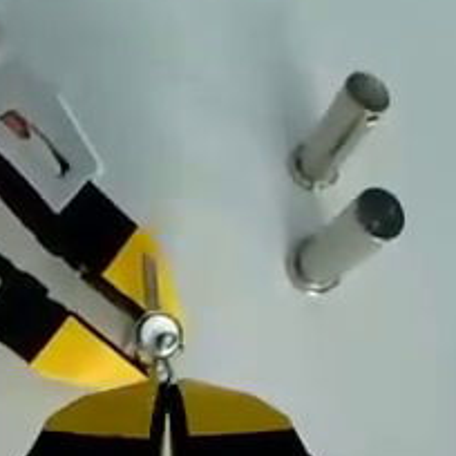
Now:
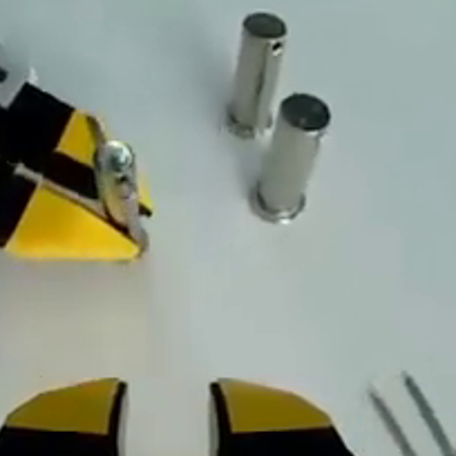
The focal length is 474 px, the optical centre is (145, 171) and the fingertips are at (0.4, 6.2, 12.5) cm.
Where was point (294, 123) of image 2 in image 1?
[366, 224]
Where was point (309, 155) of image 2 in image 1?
[367, 250]
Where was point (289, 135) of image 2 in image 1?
[355, 229]
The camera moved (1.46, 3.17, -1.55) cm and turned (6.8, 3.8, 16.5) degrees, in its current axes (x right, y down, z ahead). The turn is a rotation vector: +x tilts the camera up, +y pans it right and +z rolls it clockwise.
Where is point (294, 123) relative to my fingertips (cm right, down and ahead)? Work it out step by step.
Match in image 1: (366, 224)
Lens distortion: significant, but it mostly cancels in the depth
Without the rotation = (366, 224) rotated by (-6.8, -3.8, -16.5) degrees = (345, 219)
Parallax in y = 219 - 123 = 96 px
Pixels from centre = 219 - 171 = 48 px
Depth = (focal length · move down - pixels from centre · move ahead) / parallax = (474 · 3.17 - 48 · (-1.55)) / 96 = (1502.58 - (-74.4)) / 96 = 1576.98 / 96 = 16.4 cm
Right of the camera ≈ 5.4 cm
Down from the camera ≈ -1.7 cm
Offset = (right, down, depth) - fingertips = (5.4, -1.7, 16.4) - (0.4, 6.2, 12.5) = (5.0, -7.9, 3.9) cm
Between the fingers? no
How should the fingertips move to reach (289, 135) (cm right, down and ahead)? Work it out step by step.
Match in image 1: (355, 229)
Lens distortion: significant, but it mostly cancels in the depth
Without the rotation = (355, 229) rotated by (-6.8, -3.8, -16.5) degrees = (337, 227)
Parallax in y = 227 - 135 = 92 px
Pixels from centre = 227 - 171 = 56 px
Depth = (focal length · move down - pixels from centre · move ahead) / parallax = (474 · 3.17 - 56 · (-1.55)) / 92 = (1502.58 - (-86.8)) / 92 = 1589.38 / 92 = 17.3 cm
Right of the camera ≈ 5.4 cm
Down from the camera ≈ -1.4 cm
Offset = (right, down, depth) - fingertips = (5.4, -1.4, 17.3) - (0.4, 6.2, 12.5) = (5.0, -7.6, 4.8) cm
Between the fingers? no
